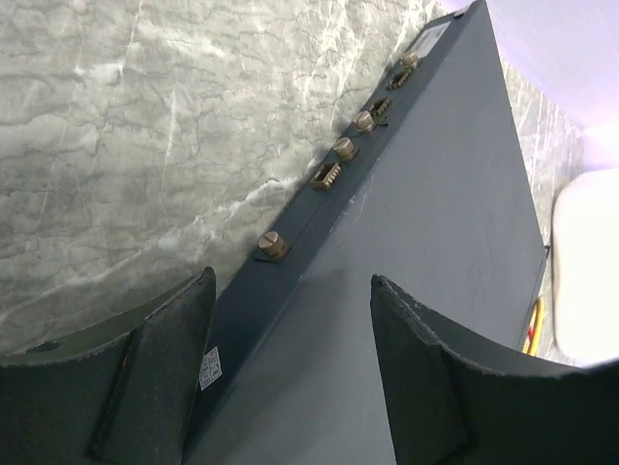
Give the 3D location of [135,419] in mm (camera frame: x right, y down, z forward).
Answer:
(-38, 41, 82)

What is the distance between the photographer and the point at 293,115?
0.20 m

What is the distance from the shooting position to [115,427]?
0.07 metres

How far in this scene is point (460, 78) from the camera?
24.1 cm

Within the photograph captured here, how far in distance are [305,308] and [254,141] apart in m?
0.09

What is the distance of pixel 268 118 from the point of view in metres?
0.19

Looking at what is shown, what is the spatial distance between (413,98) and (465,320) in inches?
6.03

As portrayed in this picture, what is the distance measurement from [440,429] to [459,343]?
0.02 metres

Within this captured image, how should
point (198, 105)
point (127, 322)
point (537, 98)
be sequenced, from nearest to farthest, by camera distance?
point (127, 322) → point (198, 105) → point (537, 98)

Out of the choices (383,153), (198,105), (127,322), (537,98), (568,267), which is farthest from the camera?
(568,267)

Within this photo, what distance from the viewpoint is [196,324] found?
12.6 centimetres

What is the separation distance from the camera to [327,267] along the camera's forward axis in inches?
6.22

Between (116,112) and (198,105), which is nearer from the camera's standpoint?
(116,112)

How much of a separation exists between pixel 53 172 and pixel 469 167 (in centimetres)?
23.3

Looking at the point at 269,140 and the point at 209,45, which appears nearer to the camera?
the point at 209,45

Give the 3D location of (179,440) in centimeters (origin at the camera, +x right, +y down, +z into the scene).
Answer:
(-3.8, 6.1, 11.0)

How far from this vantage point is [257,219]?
0.19m

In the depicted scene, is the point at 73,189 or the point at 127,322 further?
the point at 73,189

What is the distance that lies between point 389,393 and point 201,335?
0.07 meters

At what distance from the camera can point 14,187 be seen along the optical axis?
0.12 m

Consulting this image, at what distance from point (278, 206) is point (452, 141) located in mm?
119

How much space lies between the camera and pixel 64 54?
127 mm

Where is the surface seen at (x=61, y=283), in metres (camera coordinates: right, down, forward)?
(-0.084, 0.017, 0.129)
